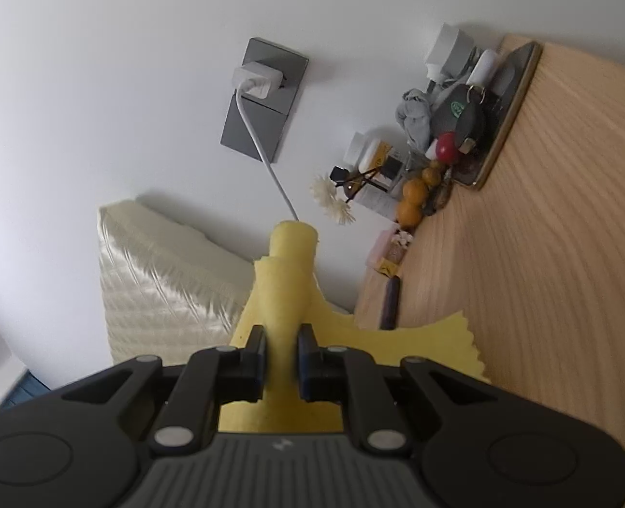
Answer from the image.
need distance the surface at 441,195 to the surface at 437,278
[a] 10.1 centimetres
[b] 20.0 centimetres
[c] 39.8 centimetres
[a]
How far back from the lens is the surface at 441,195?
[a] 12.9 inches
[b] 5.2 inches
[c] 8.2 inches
[a]
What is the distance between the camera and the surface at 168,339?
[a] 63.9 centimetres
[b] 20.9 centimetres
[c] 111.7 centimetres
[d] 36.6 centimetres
[a]
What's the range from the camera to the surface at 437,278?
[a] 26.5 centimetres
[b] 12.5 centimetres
[a]
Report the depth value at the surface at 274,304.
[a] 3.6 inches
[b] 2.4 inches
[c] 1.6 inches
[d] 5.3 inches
[d]
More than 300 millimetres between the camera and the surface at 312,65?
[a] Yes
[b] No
[a]
